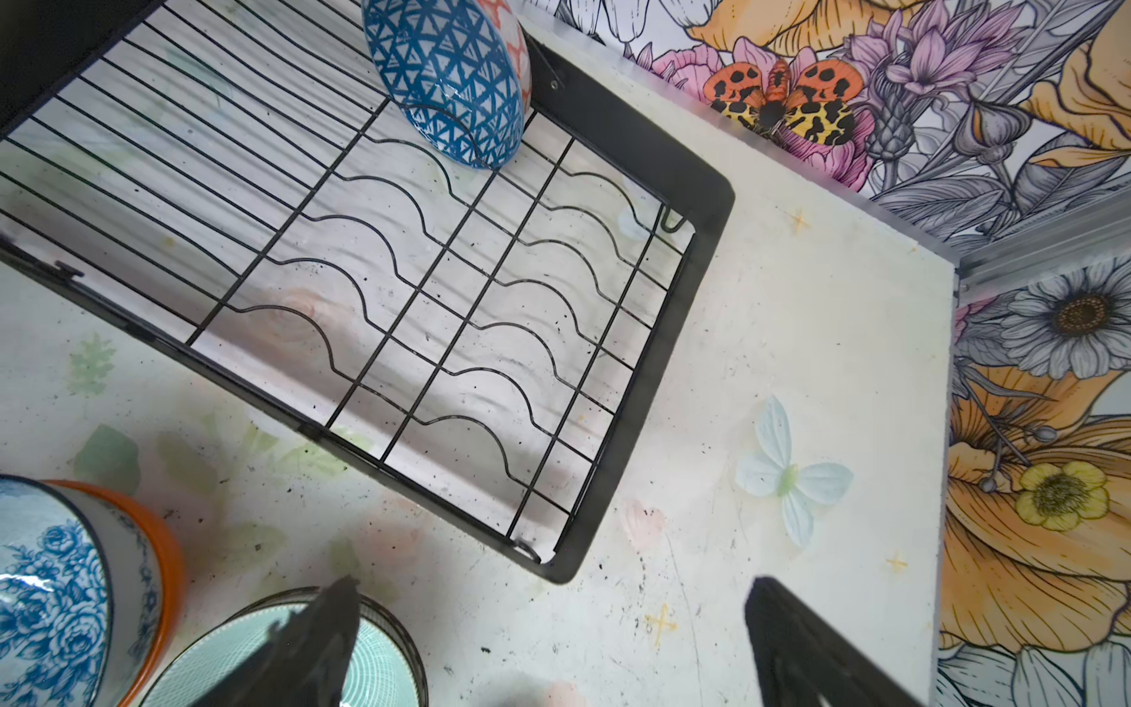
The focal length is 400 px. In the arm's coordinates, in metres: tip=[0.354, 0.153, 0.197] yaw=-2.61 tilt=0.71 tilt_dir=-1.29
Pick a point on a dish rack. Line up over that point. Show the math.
Dish rack: at (442, 313)
Spot straight below the gripper: (492, 513)
Offset right in the picture ≈ -0.040 m
Offset up in the picture ≈ 0.127 m
Picture right, in the arm's axes = (cos(yaw), sin(yaw)) = (cos(-2.61), sin(-2.61)) = (-0.862, -0.507)
Picture up, in the arm's axes = (-sin(yaw), cos(yaw)) = (0.507, -0.862)
Move = offset right × picture right + offset up × picture up = -0.040 × (-0.862, -0.507) + 0.127 × (0.507, -0.862) = (0.099, -0.089) m
Goal = tip + move = (0.354, 0.153) + (0.099, -0.089) = (0.453, 0.064) m
Length of the move = √(0.099² + (-0.089)²) = 0.133 m
Lined up before moving (within 0.02 m)? 0.133 ≥ 0.02, so no
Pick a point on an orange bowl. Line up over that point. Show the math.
Orange bowl: at (171, 558)
Spot straight below the gripper: (492, 513)
Offset right in the picture ≈ -0.157 m
Offset up in the picture ≈ -0.010 m
Picture right, in the arm's axes = (cos(yaw), sin(yaw)) = (cos(-2.61), sin(-2.61)) = (-0.862, -0.507)
Picture up, in the arm's axes = (-sin(yaw), cos(yaw)) = (0.507, -0.862)
Move = offset right × picture right + offset up × picture up = -0.157 × (-0.862, -0.507) + (-0.010) × (0.507, -0.862) = (0.130, 0.088) m
Goal = tip + move = (0.354, 0.153) + (0.130, 0.088) = (0.484, 0.241) m
Length of the move = √(0.130² + 0.088²) = 0.157 m
Lined up before moving (within 0.02 m)? 0.157 ≥ 0.02, so no
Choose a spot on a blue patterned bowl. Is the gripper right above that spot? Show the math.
Blue patterned bowl: at (445, 48)
Spot straight below the gripper: (492, 513)
Offset right in the picture ≈ -0.042 m
Offset up in the picture ≈ 0.258 m
Picture right, in the arm's axes = (cos(yaw), sin(yaw)) = (cos(-2.61), sin(-2.61)) = (-0.862, -0.507)
Picture up, in the arm's axes = (-sin(yaw), cos(yaw)) = (0.507, -0.862)
Move = offset right × picture right + offset up × picture up = -0.042 × (-0.862, -0.507) + 0.258 × (0.507, -0.862) = (0.167, -0.201) m
Goal = tip + move = (0.354, 0.153) + (0.167, -0.201) = (0.521, -0.048) m
Length of the move = √(0.167² + (-0.201)²) = 0.261 m
Lined up (within 0.02 m)? 0.261 ≥ 0.02, so no
